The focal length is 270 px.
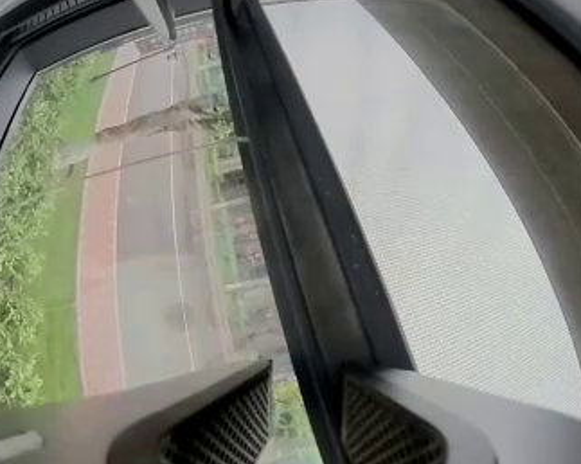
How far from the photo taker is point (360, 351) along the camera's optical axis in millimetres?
103

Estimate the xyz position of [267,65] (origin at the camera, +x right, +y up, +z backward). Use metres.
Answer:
(-0.015, 0.098, -0.146)

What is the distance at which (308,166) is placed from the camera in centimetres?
12.5

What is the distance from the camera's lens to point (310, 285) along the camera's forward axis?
112 mm

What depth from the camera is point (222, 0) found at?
0.18 m

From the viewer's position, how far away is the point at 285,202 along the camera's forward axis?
0.12 metres

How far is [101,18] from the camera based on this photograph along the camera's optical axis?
0.981 ft

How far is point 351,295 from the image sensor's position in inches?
4.27

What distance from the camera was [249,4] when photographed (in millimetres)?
172

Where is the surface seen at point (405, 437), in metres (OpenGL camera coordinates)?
(0.032, -0.059, -0.063)

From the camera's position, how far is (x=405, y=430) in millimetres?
63

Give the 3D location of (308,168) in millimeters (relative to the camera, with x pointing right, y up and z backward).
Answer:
(8, 30, -125)
